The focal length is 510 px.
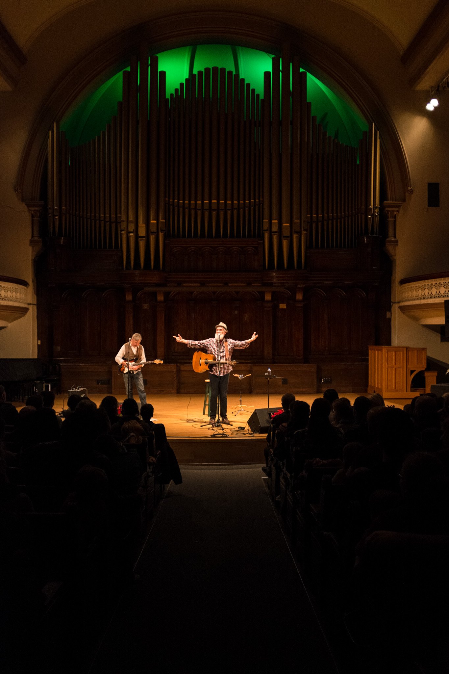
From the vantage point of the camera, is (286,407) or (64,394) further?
(64,394)

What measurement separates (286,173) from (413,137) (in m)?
3.00

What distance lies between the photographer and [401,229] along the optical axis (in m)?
11.8

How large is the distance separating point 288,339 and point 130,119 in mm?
6186

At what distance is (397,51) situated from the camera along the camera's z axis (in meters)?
11.4

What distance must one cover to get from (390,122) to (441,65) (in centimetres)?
146

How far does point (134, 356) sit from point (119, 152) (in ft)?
18.6

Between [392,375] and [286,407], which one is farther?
[392,375]

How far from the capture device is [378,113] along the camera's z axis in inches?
462

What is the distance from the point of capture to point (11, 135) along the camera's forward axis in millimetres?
11414

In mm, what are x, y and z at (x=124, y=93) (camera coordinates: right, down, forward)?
(-2294, -5554, 11742)

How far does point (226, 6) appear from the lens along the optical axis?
1187cm

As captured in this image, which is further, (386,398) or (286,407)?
(386,398)

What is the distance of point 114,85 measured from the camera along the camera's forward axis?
12906 millimetres

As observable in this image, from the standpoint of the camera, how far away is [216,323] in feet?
40.1

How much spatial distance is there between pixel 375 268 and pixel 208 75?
19.2 ft

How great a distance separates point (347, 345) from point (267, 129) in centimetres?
531

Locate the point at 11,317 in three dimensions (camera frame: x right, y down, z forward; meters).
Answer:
(-4.64, -0.43, 11.17)

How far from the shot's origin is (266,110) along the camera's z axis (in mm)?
11680

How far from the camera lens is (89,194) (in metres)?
11.8

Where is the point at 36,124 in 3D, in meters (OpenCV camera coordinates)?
(-4.22, -4.76, 11.53)
